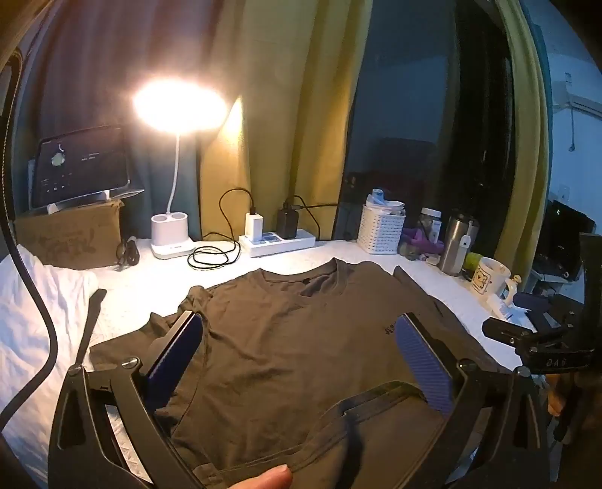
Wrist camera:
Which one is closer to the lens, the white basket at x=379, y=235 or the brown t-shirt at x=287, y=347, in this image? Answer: The brown t-shirt.
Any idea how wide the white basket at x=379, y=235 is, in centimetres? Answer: Approximately 11.9 centimetres.
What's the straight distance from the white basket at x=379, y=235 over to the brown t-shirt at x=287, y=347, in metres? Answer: Approximately 0.408 metres.
